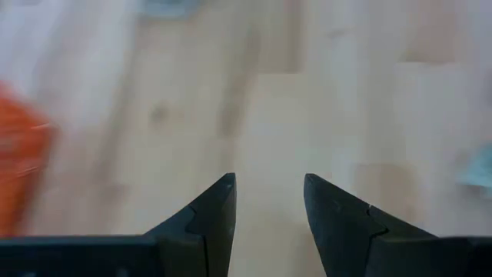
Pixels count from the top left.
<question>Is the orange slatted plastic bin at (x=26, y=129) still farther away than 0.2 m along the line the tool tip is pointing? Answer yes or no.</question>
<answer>no</answer>
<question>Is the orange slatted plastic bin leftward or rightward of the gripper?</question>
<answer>left</answer>
